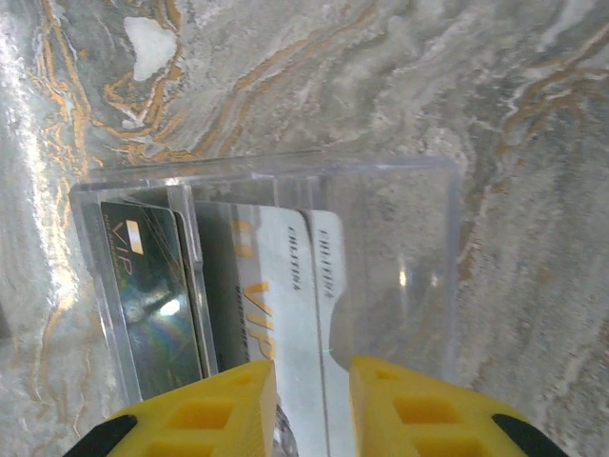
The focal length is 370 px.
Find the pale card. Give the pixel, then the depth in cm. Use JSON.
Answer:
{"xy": [285, 314], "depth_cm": 10.5}

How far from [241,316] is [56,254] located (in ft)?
0.284

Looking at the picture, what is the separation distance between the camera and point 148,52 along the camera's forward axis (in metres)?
0.134

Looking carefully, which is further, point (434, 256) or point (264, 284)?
point (434, 256)

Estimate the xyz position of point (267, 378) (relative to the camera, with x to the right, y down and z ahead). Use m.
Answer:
(-0.008, 0.032, 0.079)

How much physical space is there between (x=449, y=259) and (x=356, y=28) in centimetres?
10.1

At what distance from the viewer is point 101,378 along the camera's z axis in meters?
0.162

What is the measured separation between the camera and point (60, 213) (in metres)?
0.145

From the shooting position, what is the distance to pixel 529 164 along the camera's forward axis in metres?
0.154

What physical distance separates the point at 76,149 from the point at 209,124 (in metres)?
0.052

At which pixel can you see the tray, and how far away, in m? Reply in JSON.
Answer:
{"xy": [405, 248], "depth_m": 0.158}

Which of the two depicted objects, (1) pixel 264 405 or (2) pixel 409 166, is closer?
(1) pixel 264 405

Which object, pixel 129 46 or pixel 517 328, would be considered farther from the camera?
pixel 517 328

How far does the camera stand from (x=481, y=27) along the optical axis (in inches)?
5.53

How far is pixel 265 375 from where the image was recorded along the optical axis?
78mm

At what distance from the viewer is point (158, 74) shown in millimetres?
136

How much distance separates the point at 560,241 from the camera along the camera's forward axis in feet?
0.535

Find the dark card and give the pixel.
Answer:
(156,296)

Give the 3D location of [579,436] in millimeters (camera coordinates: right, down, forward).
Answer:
(140, 106, 188)

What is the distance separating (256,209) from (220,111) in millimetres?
56
